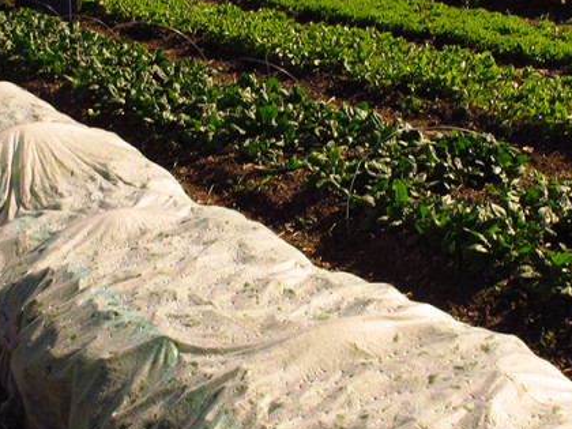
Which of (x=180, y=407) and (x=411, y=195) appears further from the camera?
(x=411, y=195)

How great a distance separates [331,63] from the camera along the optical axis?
29.7 feet

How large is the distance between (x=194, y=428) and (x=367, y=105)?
417 centimetres

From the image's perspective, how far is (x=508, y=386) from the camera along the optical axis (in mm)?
3068

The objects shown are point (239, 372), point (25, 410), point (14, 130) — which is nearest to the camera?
point (239, 372)

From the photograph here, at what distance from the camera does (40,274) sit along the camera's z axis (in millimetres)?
4257

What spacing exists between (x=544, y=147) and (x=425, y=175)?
1.51 meters

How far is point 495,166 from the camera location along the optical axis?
606 centimetres

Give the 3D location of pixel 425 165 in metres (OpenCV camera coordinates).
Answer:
(0.92, -0.32, 6.16)

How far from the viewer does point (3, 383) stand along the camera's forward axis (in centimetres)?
444

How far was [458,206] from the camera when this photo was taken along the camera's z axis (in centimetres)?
542

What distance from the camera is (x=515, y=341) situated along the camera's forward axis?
3.50 meters

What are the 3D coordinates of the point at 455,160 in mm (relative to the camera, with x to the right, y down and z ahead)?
(1132, -364, 6198)

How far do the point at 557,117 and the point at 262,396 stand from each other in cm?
461

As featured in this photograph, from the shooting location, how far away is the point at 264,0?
40.7ft

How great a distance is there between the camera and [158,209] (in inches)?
188

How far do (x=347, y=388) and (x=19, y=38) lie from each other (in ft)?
25.2

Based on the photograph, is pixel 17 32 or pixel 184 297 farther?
pixel 17 32

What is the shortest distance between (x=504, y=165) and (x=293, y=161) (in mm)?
1453

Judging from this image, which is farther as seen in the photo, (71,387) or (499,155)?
(499,155)

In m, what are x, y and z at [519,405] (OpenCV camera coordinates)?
(0.76, 0.62, 3.01)

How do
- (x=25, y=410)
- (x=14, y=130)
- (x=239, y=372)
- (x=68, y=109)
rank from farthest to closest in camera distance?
(x=68, y=109), (x=14, y=130), (x=25, y=410), (x=239, y=372)

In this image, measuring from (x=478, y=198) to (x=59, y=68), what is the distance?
15.0 ft
